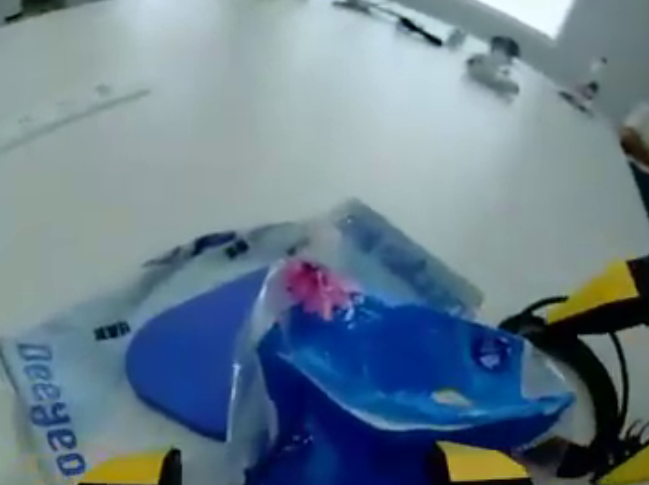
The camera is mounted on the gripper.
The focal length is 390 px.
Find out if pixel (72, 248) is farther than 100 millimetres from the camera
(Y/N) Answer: Y
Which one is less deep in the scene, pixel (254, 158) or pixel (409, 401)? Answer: Pixel (409, 401), by the look of it.
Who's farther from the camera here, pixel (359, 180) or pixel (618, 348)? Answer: Pixel (359, 180) is the farther one.
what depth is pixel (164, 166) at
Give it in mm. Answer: 248 millimetres.
